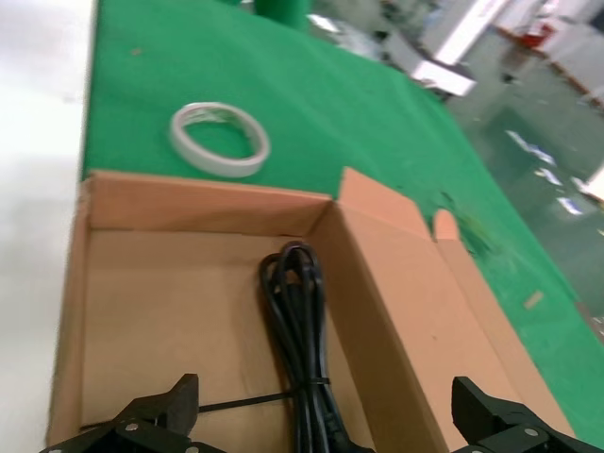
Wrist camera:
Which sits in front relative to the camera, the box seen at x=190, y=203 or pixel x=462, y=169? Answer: box seen at x=190, y=203
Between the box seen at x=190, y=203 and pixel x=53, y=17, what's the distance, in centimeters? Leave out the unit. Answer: 27.6
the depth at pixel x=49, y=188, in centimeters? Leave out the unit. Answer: 25.0
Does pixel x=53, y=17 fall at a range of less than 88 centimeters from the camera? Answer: yes
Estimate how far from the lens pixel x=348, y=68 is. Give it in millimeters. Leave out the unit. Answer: 633
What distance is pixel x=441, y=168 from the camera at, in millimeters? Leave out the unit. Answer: 558
